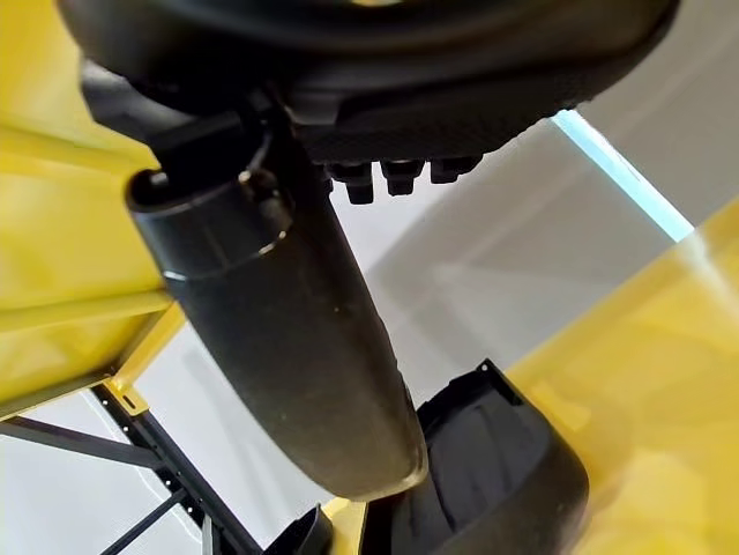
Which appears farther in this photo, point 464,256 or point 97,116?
point 464,256

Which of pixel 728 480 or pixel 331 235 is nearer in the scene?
pixel 331 235

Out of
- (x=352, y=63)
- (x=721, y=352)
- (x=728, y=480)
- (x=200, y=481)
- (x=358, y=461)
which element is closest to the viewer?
(x=352, y=63)

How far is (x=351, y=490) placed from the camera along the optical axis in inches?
3.59

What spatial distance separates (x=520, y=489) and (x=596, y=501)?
37 millimetres

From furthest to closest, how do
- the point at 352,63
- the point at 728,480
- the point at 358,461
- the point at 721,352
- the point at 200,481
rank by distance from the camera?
the point at 200,481
the point at 721,352
the point at 728,480
the point at 358,461
the point at 352,63

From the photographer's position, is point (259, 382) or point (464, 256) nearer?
point (259, 382)

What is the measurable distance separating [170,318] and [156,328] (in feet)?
0.084

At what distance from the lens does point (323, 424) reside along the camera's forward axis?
0.248ft

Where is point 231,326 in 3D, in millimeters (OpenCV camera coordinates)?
(-24, 6, 61)

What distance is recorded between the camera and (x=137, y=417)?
53.6 cm

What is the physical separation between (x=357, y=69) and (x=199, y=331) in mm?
50

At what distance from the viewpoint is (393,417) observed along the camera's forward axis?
0.081 m

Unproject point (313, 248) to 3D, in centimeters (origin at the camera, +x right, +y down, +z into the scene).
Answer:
(-1.0, -0.7, 6.1)

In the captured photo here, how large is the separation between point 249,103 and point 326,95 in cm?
1.2

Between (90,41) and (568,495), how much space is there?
0.730ft

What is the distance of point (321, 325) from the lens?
0.064 metres

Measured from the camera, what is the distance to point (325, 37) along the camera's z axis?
0.148ft

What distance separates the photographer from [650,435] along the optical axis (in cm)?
17.9

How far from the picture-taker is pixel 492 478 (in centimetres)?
21.7

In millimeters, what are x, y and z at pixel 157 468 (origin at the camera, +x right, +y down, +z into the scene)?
(-333, 282, 551)

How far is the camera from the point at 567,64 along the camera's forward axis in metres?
0.048

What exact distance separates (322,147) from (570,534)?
0.199 m
